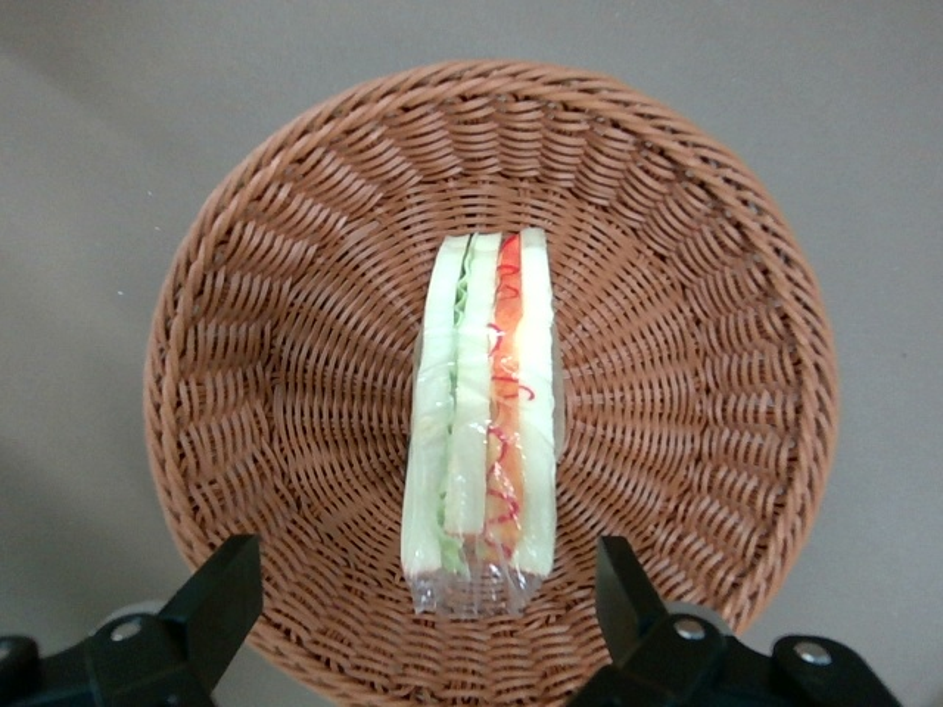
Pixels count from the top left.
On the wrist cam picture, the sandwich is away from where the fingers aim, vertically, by 30mm up.
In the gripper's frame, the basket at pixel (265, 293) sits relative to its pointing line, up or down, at 66mm up.
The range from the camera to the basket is 267mm.
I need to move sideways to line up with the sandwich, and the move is 15mm to the right.
